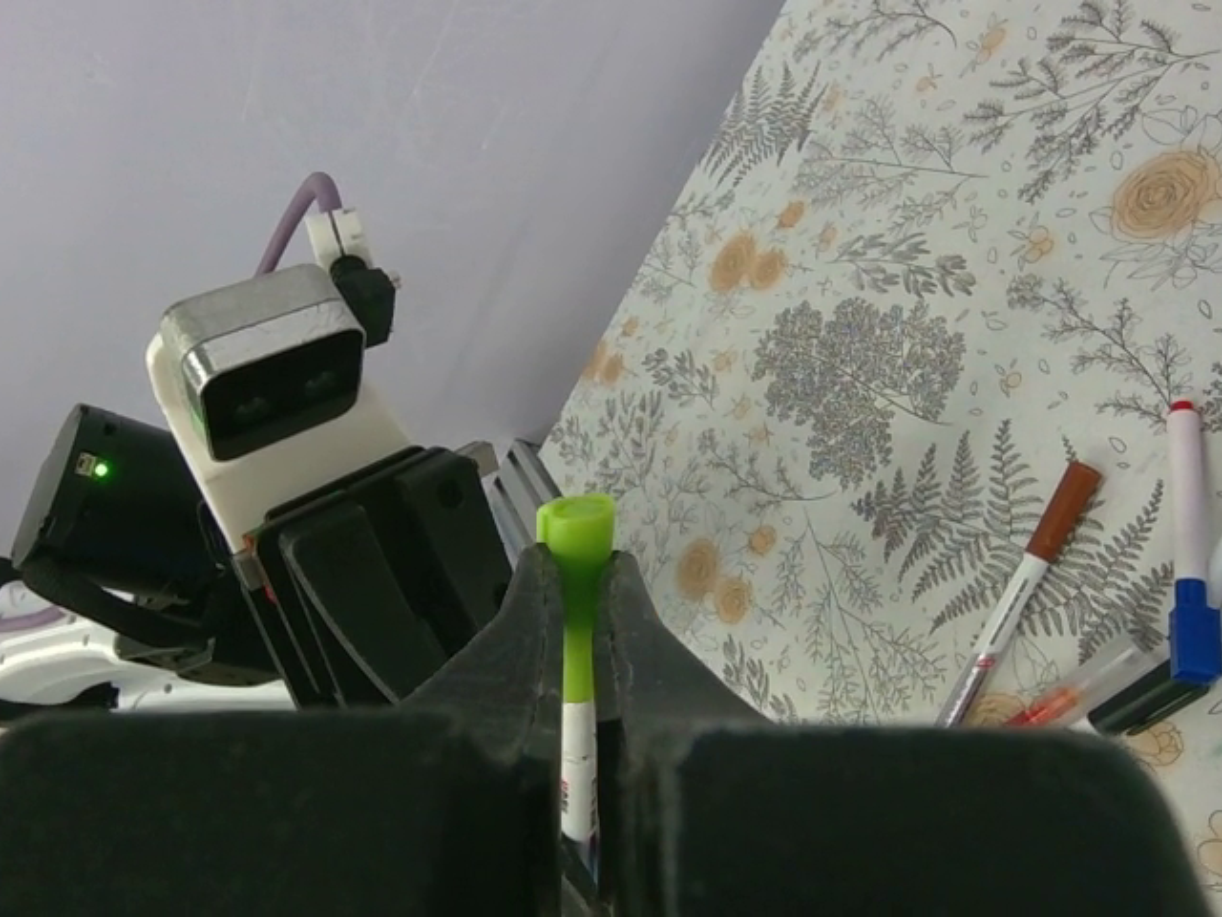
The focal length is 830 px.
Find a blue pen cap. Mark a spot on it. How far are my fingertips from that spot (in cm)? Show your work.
Where the fingertips would meet: at (584, 565), depth ≈ 14.9 cm
Blue pen cap: at (1192, 621), depth ≈ 27.0 cm
Forward = object depth - fingertip depth = 27.0 - 14.9 = 12.1 cm
Right of the fingertips ≈ 19.9 cm
Down from the fingertips ≈ 3.3 cm
Straight-line distance = √(forward² + right² + down²) = √(12.1² + 19.9² + 3.3²) = 23.5 cm
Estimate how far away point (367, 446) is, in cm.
23.5
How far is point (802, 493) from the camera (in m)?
0.46
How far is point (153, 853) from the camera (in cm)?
3.1
